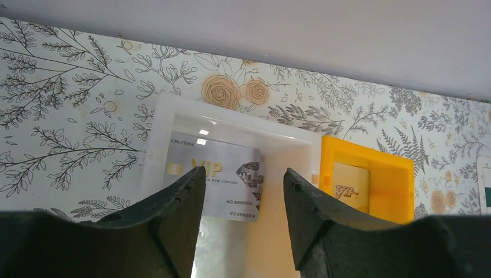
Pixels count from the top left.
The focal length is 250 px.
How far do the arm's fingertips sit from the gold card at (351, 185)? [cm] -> About 14.7 cm.
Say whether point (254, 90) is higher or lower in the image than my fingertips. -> Higher.
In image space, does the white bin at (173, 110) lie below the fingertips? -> No.
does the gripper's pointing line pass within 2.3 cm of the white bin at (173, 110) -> No.
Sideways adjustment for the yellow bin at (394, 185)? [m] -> Right: 0.146 m.
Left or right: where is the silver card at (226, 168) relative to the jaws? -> Left.
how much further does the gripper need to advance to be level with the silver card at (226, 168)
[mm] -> About 37 mm.
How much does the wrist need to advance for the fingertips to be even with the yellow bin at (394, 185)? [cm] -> About 4.0 cm.
